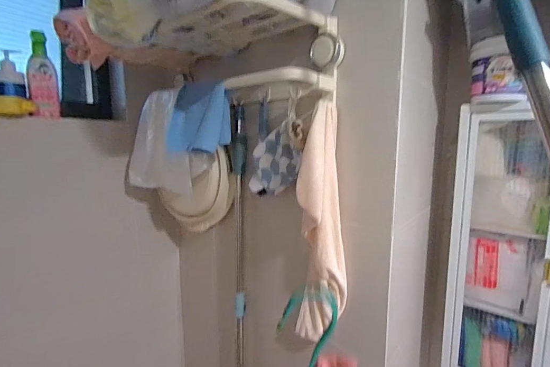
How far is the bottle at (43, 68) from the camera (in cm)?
78.3
